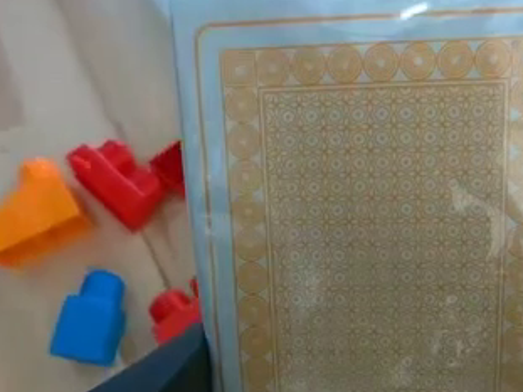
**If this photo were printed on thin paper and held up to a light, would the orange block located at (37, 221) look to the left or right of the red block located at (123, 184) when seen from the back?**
right

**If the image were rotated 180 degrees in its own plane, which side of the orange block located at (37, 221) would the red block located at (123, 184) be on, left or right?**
left

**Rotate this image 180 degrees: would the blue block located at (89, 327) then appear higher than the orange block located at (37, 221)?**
yes

